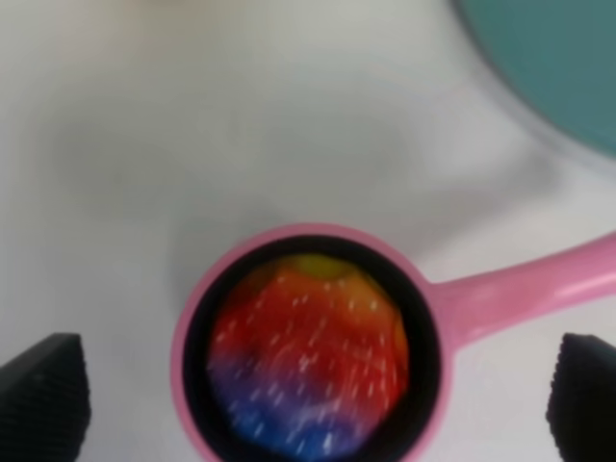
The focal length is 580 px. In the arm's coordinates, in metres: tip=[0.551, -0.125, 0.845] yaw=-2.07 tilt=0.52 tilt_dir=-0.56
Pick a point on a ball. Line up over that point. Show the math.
Ball: at (308, 357)
Where the gripper would land: (316, 363)
Gap right in the picture ≈ -0.003 m
Gap up in the picture ≈ 0.002 m
Picture right, in the arm's axes = (cos(yaw), sin(yaw)) = (cos(-2.07), sin(-2.07)) = (-0.479, -0.878)
Picture up, in the arm's axes = (-sin(yaw), cos(yaw)) = (0.878, -0.479)
Move = gap right * picture right + gap up * picture up = -0.003 * (-0.479, -0.878) + 0.002 * (0.878, -0.479) = (0.003, 0.002) m
Goal = tip + move = (0.551, -0.125) + (0.003, 0.002) = (0.554, -0.123) m
Distance to move = sqrt(0.003^2 + 0.002^2) = 0.004 m
Lined up before the move (within 0.02 m)? 0.004 < 0.02, so yes
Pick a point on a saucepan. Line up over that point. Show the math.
Saucepan: at (520, 299)
Where the gripper would land: (316, 363)
Gap right in the picture ≈ 0.059 m
Gap up in the picture ≈ 0.017 m
Picture right, in the arm's axes = (cos(yaw), sin(yaw)) = (cos(-2.07), sin(-2.07)) = (-0.479, -0.878)
Picture up, in the arm's axes = (-sin(yaw), cos(yaw)) = (0.878, -0.479)
Move = gap right * picture right + gap up * picture up = 0.059 * (-0.479, -0.878) + 0.017 * (0.878, -0.479) = (-0.013, -0.060) m
Goal = tip + move = (0.551, -0.125) + (-0.013, -0.060) = (0.538, -0.185) m
Distance to move = sqrt((-0.013)^2 + (-0.060)^2) = 0.061 m
Lined up before the move (within 0.02 m)? 0.061 >= 0.02, so no
